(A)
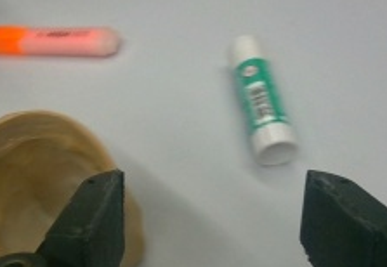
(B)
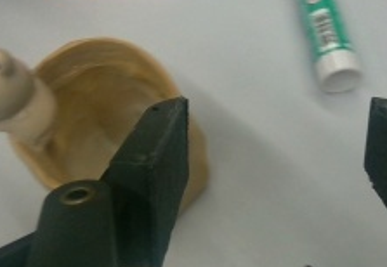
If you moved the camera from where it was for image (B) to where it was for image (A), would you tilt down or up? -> up
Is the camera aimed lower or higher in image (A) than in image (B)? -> higher
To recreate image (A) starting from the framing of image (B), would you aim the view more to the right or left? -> right
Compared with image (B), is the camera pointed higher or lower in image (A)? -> higher
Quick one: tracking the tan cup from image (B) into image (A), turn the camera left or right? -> left
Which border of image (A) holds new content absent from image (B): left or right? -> right
